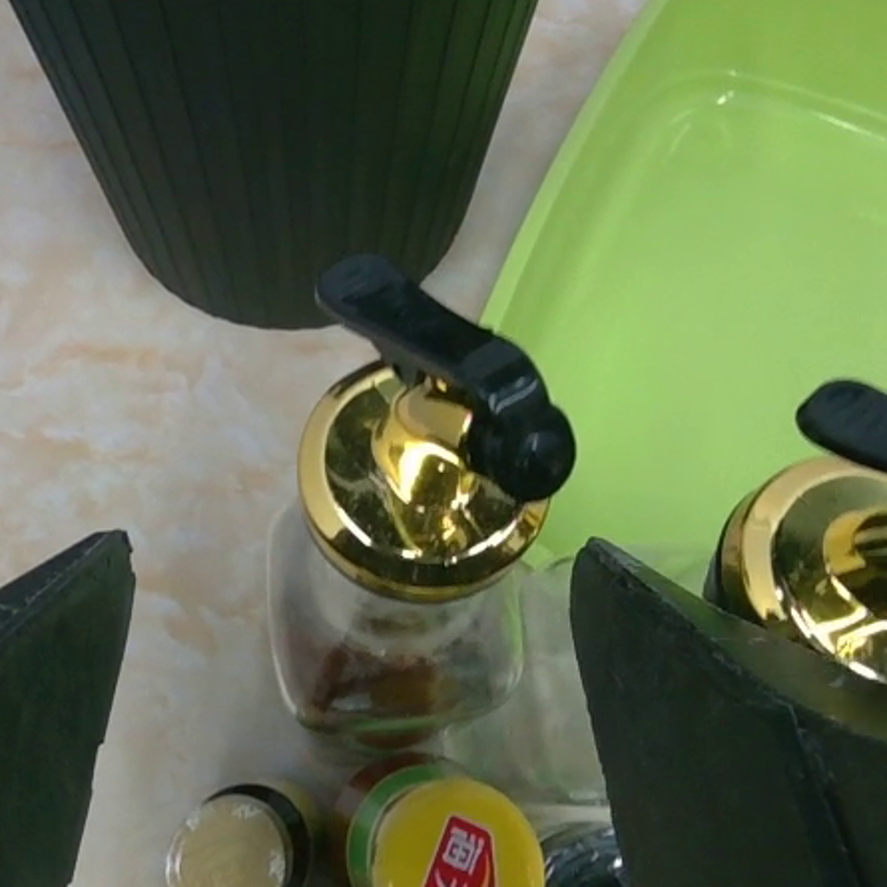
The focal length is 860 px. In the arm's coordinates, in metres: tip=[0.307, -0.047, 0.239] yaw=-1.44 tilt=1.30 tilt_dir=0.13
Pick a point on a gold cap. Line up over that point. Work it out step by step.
Gold cap: at (419, 529)
Where the gripper would land: (342, 560)
Gap right in the image: about 0.010 m
Gap up in the image: about -0.007 m (as if seen from straight overhead; perspective puts the point's pixel above the landing spot)
Image right, in the arm's axes = (cos(yaw), sin(yaw)) = (cos(-1.44), sin(-1.44)) = (0.130, -0.991)
Image up, in the arm's axes = (-sin(yaw), cos(yaw)) = (0.991, 0.130)
Move = gap right * image right + gap up * image up = 0.010 * (0.130, -0.991) + (-0.007) * (0.991, 0.130) = (-0.006, -0.011) m
New position = tip + move = (0.307, -0.047) + (-0.006, -0.011) = (0.301, -0.058) m
Length of the move = sqrt((-0.006)^2 + (-0.011)^2) = 0.013 m
Already lined up (within 0.02 m)? 0.013 < 0.02, so yes
